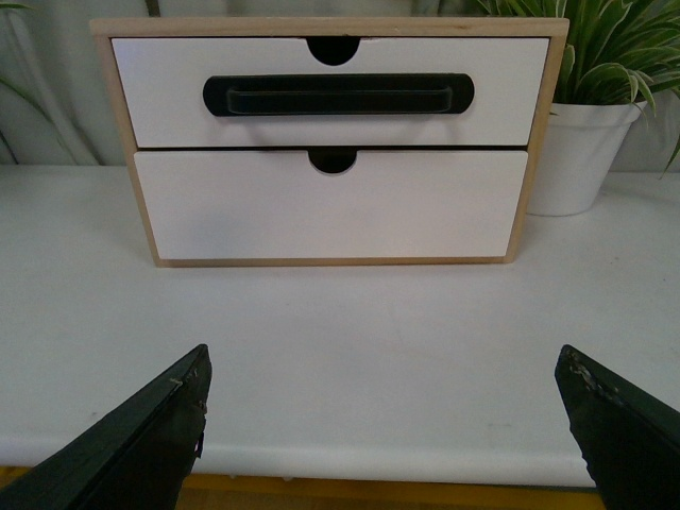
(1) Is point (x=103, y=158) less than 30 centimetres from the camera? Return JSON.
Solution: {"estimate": false}
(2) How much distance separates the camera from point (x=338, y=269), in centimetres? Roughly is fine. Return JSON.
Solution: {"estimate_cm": 40}
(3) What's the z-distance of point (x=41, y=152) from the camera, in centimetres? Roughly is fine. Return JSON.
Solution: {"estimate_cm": 65}
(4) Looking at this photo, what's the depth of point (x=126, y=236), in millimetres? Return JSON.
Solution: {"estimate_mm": 464}
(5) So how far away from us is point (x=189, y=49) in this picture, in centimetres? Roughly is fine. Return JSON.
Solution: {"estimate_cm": 30}
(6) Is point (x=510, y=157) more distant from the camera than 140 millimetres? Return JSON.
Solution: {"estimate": true}
